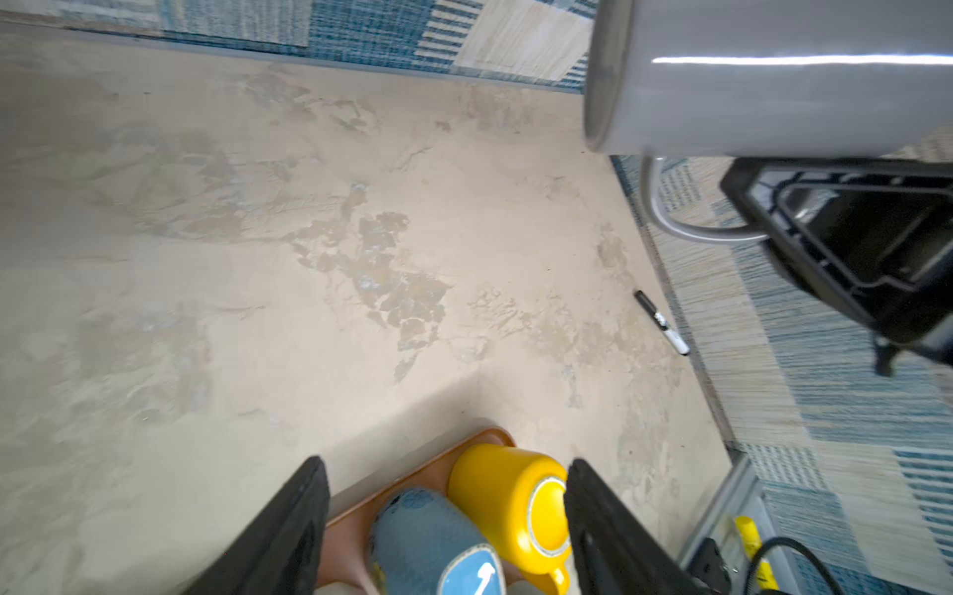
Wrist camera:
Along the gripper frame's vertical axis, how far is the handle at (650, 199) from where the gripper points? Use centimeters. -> You'd move 5.0 centimeters up.
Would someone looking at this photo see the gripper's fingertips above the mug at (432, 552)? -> Yes.
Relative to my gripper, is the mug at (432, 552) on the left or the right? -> Left!
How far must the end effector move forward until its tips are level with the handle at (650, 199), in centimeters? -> I'd say 10.4 centimeters.
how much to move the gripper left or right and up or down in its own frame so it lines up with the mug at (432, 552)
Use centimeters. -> Go 1.5 centimeters left and 15.9 centimeters down.
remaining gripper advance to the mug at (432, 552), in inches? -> 2.5 inches forward.
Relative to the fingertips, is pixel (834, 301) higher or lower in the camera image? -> Pixel (834, 301) is higher in the camera image.
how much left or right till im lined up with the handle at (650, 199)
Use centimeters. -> It's 9.8 centimeters right.
